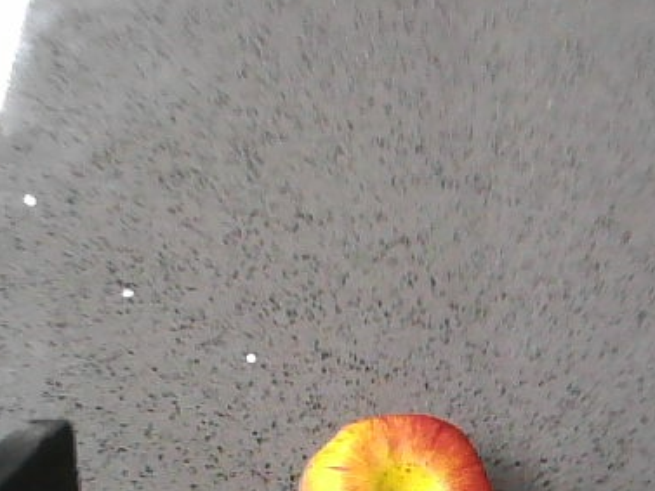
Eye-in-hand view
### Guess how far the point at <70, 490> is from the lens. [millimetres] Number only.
115

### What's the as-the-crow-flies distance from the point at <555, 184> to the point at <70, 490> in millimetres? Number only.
342

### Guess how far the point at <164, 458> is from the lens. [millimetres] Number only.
354

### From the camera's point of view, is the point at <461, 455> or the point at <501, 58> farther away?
point at <501, 58>

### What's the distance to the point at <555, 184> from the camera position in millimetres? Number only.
419

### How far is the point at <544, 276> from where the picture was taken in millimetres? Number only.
394

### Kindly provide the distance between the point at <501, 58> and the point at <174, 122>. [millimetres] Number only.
174

